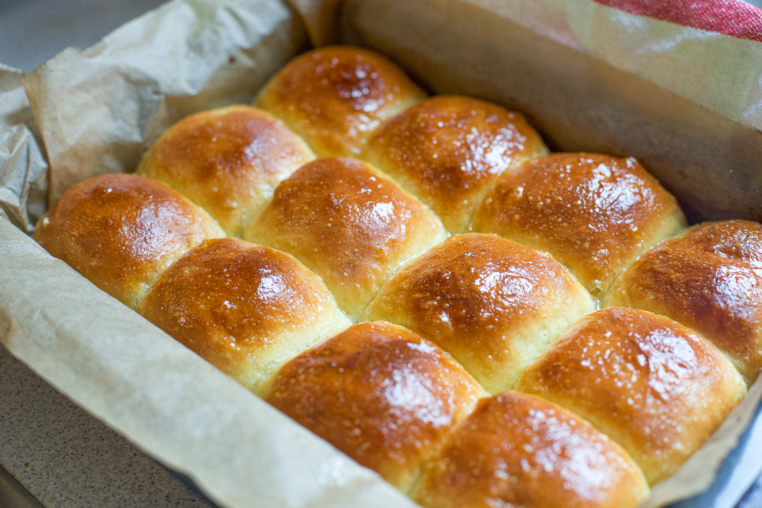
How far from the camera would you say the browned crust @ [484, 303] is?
29.1cm
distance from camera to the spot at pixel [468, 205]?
35.2cm
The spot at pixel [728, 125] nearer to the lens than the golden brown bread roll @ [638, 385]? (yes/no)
no
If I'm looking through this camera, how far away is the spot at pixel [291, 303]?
30.0cm
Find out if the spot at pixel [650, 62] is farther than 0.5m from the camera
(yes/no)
no
